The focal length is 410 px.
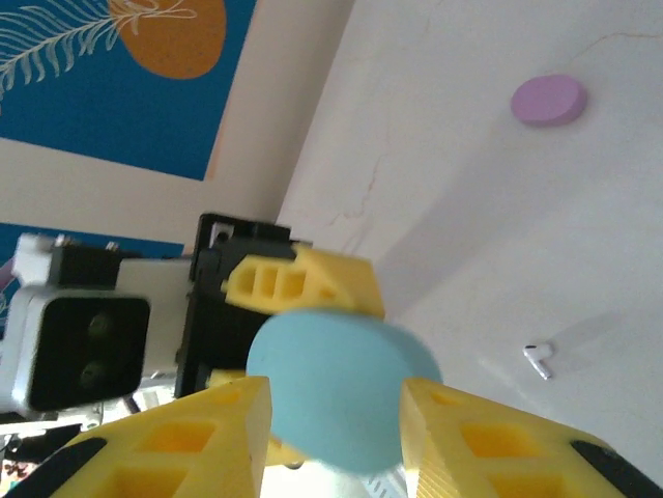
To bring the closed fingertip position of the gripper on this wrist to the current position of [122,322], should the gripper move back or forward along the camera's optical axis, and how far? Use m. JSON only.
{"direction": "forward", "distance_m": 0.056}

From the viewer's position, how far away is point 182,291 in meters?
0.188

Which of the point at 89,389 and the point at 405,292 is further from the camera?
the point at 405,292

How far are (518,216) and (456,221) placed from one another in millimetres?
70

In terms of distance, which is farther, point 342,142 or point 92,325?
point 342,142

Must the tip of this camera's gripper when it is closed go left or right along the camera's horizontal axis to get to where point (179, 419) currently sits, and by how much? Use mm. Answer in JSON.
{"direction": "left", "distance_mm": 27}

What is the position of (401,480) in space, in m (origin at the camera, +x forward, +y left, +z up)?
(0.463, -0.082, -0.265)

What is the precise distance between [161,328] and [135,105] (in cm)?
52.4

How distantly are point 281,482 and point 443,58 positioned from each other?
65.7cm

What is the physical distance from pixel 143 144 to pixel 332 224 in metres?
0.316

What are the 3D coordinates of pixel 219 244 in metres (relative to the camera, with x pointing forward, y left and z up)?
(0.184, 0.050, 0.002)

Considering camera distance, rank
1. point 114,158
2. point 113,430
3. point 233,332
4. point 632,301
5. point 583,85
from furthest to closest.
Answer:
point 114,158 > point 583,85 > point 632,301 > point 233,332 > point 113,430

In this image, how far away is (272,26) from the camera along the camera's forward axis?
0.640 meters

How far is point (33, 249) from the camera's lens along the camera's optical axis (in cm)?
15.6

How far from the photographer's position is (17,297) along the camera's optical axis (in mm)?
137

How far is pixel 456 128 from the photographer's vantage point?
459mm

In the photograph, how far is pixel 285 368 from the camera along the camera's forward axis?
0.121 metres

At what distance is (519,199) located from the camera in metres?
0.393

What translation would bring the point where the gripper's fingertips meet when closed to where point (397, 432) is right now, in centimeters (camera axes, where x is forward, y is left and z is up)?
(0.6, -1.5, -1.2)

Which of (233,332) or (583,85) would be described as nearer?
(233,332)

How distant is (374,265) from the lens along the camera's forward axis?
0.535 m

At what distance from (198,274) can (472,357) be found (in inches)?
12.86

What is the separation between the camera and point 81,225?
633mm

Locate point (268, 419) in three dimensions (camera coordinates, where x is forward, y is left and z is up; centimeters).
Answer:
(9.1, 1.4, -3.8)

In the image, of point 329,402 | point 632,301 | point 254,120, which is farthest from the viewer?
point 254,120

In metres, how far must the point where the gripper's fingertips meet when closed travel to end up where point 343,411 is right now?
0.016

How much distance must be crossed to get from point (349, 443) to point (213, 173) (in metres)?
0.657
